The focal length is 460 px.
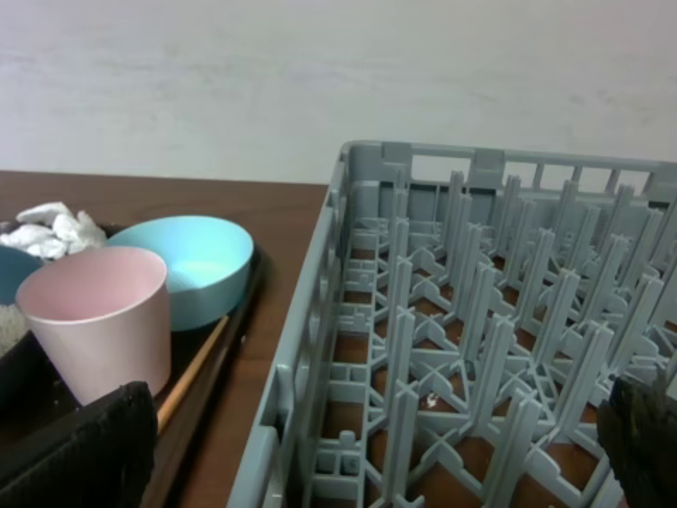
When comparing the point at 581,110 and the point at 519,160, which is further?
the point at 581,110

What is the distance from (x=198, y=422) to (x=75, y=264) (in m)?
0.123

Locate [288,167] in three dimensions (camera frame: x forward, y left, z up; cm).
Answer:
(60.9, 6.5, 11.4)

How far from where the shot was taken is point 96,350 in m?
0.250

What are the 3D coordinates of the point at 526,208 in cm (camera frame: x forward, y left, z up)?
(40.1, -17.0, 4.1)

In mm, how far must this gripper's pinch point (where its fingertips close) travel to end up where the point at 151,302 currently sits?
199

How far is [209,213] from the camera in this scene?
53.7cm

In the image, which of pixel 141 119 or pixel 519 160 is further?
pixel 141 119

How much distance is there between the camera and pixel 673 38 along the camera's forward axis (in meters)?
0.497

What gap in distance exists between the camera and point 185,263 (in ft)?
1.388

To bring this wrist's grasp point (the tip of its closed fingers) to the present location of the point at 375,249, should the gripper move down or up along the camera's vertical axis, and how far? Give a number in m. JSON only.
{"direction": "up", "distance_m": 0.039}

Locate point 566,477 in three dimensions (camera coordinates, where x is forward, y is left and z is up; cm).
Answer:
(24.7, -12.8, -12.5)

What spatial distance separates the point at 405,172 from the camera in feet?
1.489

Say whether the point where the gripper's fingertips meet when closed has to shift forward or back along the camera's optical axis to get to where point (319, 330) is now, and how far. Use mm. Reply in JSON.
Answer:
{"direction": "forward", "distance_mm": 161}

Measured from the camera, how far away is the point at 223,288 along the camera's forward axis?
13.35 inches

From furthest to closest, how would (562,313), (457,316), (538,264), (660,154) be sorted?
(660,154)
(457,316)
(538,264)
(562,313)

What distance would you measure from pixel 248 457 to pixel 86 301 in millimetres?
194

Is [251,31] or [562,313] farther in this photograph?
[251,31]

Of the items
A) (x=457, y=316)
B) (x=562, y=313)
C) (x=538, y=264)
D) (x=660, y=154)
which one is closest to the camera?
(x=562, y=313)

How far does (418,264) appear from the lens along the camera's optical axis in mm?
429

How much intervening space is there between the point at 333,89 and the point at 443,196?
7.83 inches

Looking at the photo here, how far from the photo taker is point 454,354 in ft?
1.034

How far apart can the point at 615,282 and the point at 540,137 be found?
0.829ft

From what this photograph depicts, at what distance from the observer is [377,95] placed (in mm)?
554

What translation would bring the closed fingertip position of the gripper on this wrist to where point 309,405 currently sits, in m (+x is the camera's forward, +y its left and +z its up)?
(0.136, 0.021, -0.042)

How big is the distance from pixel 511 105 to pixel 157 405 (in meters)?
0.501

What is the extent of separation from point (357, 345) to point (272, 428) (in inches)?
6.91
